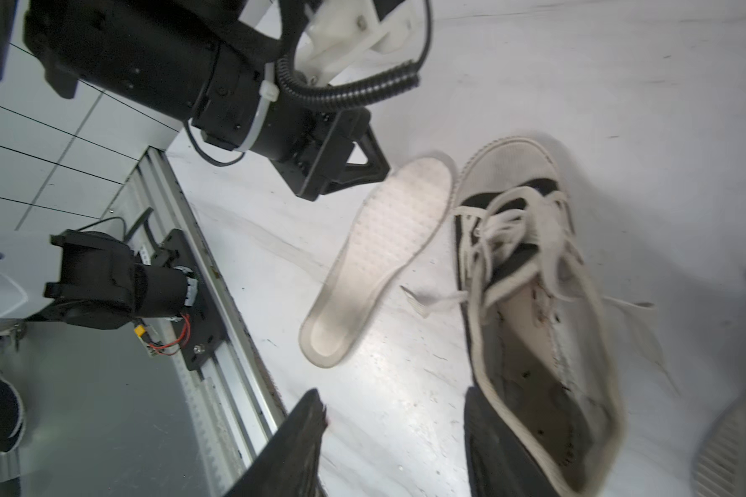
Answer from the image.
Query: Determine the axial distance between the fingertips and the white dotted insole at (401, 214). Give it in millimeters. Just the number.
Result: 218
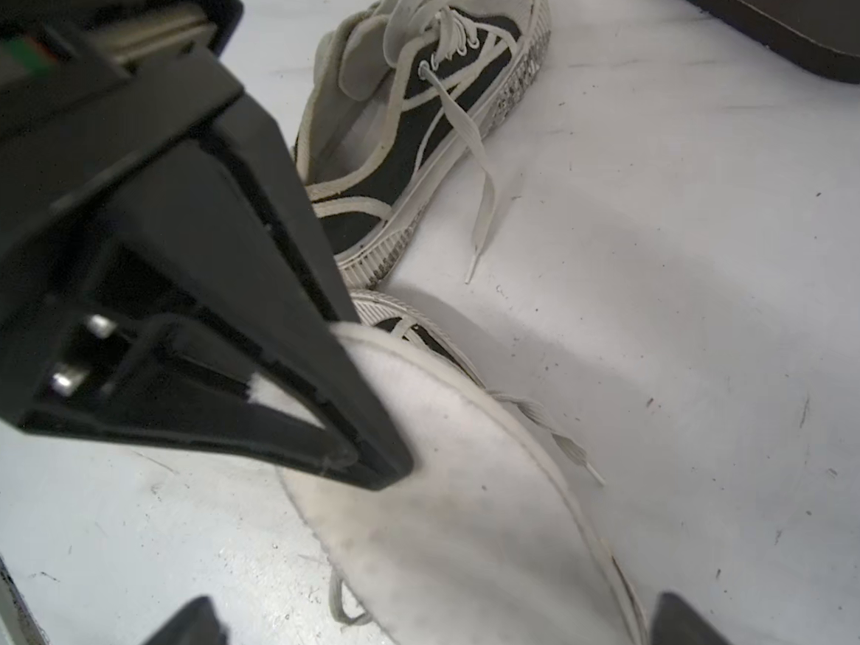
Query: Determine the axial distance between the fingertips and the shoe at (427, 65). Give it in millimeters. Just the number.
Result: 242
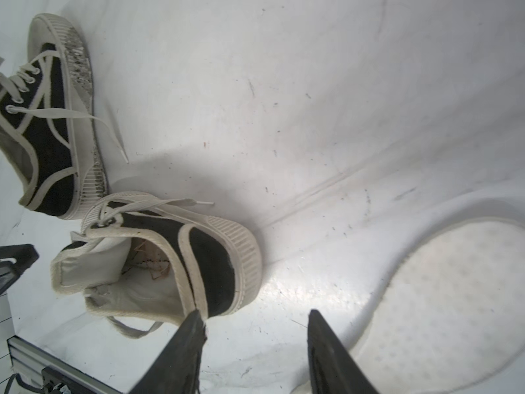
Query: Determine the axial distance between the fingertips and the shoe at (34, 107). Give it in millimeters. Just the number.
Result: 197
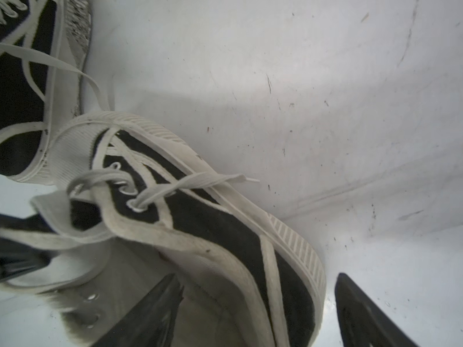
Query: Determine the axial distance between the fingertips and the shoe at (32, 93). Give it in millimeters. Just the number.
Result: 146
